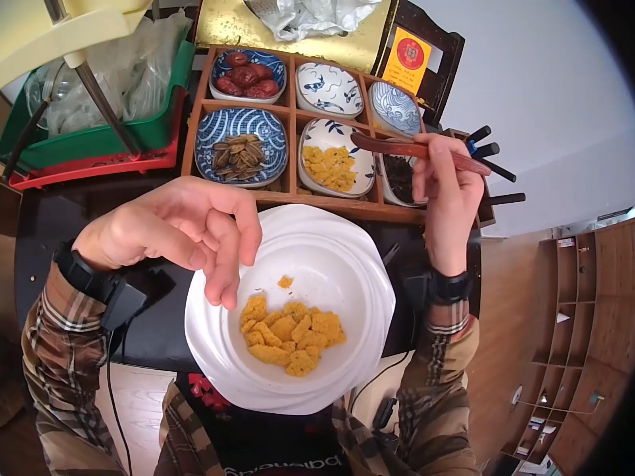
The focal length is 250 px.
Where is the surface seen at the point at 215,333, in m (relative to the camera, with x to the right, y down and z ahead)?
(-0.088, 0.086, 0.192)

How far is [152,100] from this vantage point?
17.6cm

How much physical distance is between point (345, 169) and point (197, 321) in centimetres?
23.6

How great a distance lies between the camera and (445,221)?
21.5 centimetres

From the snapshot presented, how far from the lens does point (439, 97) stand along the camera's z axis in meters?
0.404

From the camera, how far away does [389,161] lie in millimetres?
314

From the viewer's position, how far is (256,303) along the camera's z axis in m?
0.238

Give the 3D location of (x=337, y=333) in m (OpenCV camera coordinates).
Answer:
(0.025, 0.105, 0.257)

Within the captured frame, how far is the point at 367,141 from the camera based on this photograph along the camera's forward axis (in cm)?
23.8

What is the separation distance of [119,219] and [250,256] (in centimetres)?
8.8

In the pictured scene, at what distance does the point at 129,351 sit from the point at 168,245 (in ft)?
0.675

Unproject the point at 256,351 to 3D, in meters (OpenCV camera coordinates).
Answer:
(-0.058, 0.114, 0.221)

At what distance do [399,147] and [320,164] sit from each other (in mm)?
99

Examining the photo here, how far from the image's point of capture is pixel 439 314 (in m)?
0.267

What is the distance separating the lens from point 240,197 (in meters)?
0.163

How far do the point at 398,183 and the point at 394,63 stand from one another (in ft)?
0.820

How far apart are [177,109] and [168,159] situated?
0.067 metres

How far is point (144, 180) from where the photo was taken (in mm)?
236
